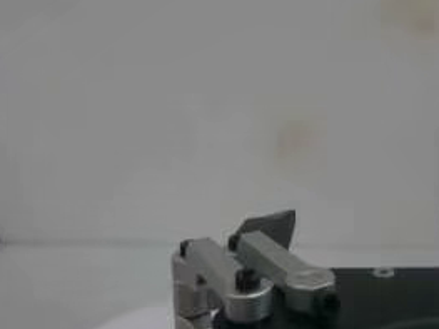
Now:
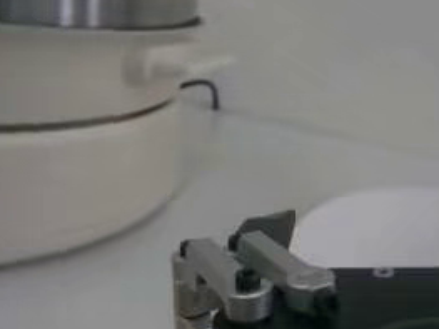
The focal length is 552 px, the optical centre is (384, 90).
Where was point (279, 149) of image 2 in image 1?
[58, 278]
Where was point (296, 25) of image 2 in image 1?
[73, 141]
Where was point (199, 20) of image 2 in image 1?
out of view
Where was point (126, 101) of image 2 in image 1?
out of view
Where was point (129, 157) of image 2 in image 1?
out of view
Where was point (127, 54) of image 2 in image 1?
out of view
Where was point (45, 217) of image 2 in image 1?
out of view
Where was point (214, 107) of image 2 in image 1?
out of view
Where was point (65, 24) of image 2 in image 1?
out of view
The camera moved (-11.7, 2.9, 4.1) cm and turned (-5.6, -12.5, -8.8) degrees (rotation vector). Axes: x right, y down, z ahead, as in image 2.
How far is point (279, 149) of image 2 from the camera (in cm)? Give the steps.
Same point in image 1: (58, 278)
Lens distortion: too large to triangulate
Depth by eye ≈ 62.7 cm
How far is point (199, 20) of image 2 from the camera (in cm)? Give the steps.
Same point in image 1: out of view, so can't triangulate
Depth by eye ≈ 43.5 cm
